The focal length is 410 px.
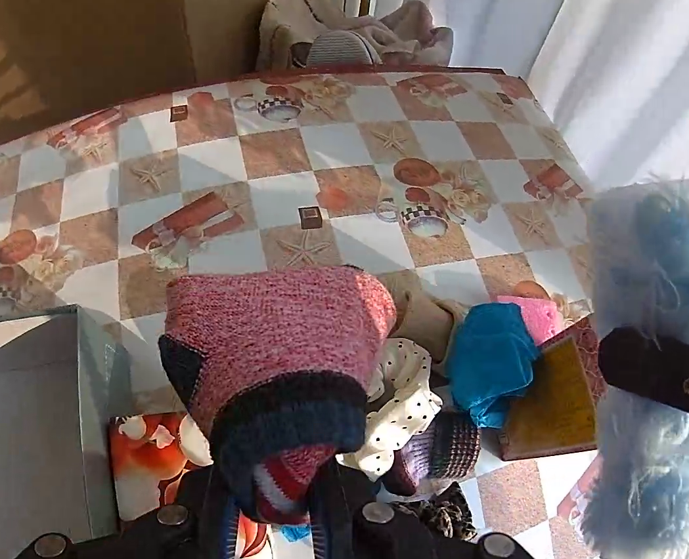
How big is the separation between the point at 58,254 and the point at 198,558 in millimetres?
364

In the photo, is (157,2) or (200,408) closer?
(200,408)

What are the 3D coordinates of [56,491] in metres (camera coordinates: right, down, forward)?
(-0.219, 0.161, 0.222)

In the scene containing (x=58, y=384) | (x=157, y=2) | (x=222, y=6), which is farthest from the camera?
(x=222, y=6)

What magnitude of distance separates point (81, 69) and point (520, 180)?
0.68m

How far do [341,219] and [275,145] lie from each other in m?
0.11

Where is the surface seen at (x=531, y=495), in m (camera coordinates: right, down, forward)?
(0.172, 0.177, 0.290)

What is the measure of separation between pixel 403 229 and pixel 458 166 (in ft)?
0.41

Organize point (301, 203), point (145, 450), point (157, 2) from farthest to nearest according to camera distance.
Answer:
point (157, 2), point (301, 203), point (145, 450)

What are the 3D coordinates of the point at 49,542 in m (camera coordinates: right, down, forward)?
(-0.055, 0.050, 0.050)

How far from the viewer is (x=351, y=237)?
37.0cm

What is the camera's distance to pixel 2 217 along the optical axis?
1.059ft

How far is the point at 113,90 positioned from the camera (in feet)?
1.83

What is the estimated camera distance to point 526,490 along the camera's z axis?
292 mm

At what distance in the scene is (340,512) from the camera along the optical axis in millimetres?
76

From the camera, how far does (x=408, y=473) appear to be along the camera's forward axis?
9.61 inches

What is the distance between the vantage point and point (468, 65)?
64.0cm

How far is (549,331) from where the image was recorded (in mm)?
340

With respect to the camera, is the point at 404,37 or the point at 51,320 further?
the point at 404,37

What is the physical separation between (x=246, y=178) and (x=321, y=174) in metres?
0.07

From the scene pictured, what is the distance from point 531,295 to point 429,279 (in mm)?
112

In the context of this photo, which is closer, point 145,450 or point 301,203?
point 145,450

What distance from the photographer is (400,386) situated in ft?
0.86
